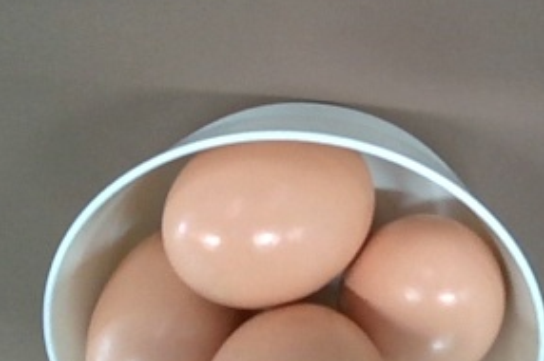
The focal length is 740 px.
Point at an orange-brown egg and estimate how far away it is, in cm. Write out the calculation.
Position in the image: (265, 219)
Opposite edges: (162, 224), (369, 224)
Span in pixels = 369 - 162 = 207 px
Real span ~ 4.7 cm
Depth = focal length * real span / span in pixels = 740 * 4.7 / 207 = 16.8 cm
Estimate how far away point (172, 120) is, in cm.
19.9
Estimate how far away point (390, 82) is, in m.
0.192
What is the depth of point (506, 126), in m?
0.196
